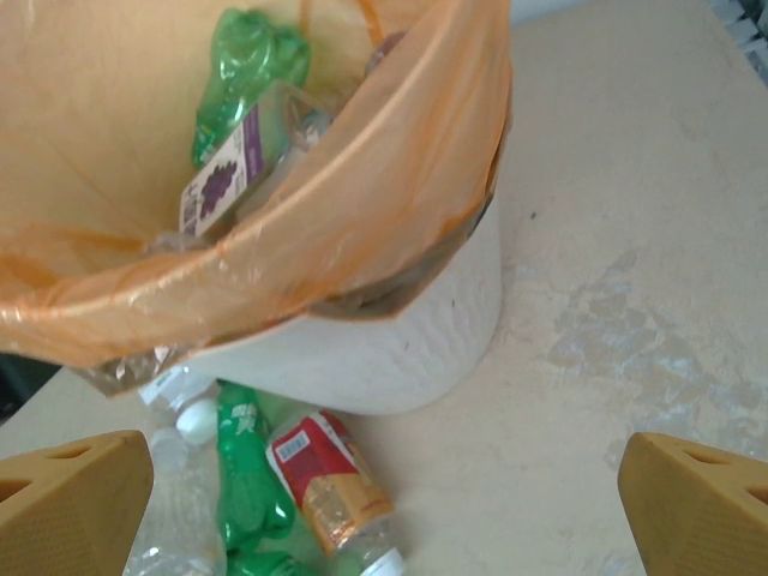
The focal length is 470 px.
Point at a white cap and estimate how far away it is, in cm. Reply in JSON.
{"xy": [196, 425], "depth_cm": 41.1}
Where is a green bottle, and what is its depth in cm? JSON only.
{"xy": [255, 53], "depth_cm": 29.4}
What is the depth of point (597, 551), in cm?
31.6
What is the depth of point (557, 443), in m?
0.350
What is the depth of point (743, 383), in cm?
32.8
